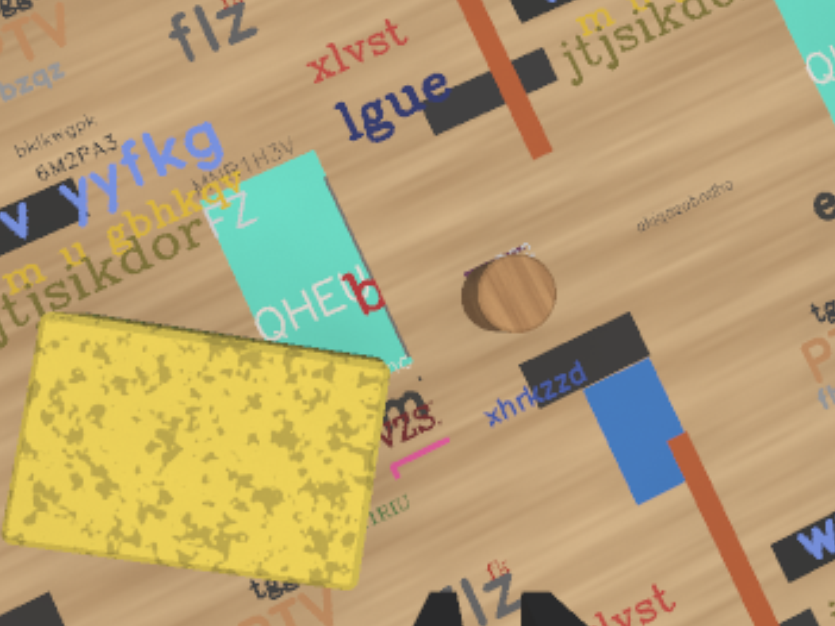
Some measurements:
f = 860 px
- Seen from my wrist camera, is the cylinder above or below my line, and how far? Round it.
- 0.05 m up
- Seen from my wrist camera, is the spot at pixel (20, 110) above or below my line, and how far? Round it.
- 0.10 m up
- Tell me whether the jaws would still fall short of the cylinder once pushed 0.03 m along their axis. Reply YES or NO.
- YES
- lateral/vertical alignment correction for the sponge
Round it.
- 0.07 m left, 0.01 m up
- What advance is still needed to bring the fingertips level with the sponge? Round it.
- 0.08 m
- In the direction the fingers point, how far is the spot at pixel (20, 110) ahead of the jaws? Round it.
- 0.11 m
